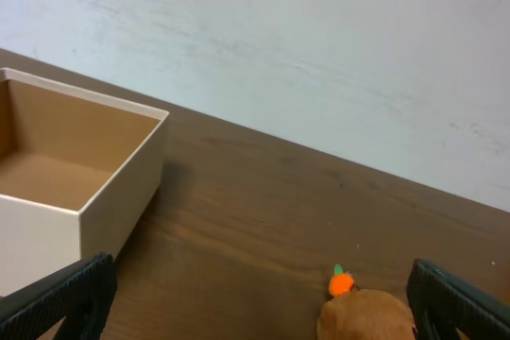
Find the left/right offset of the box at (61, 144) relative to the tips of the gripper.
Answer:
23.5 centimeters to the left
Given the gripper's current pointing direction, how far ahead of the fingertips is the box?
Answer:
26.9 centimeters
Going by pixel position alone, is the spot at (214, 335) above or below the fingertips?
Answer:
below
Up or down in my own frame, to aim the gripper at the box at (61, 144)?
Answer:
down
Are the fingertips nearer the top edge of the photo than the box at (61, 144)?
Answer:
no
